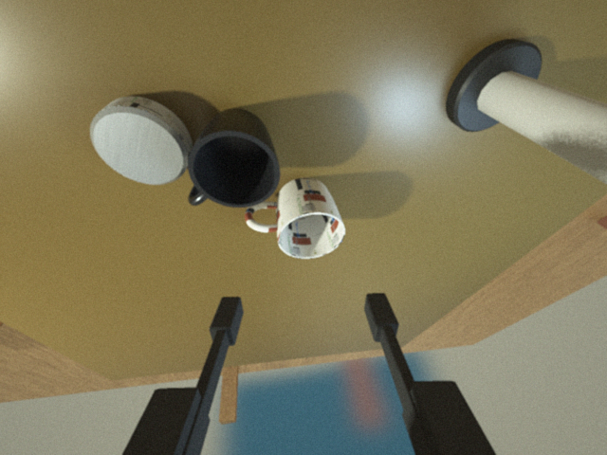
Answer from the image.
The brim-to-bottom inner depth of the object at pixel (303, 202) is 0.08 m.
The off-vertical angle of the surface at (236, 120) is 5°.
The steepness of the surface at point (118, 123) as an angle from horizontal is 0°.
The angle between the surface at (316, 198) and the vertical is 2°.
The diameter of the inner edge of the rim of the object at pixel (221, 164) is 0.08 m.
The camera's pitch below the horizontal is 43°.
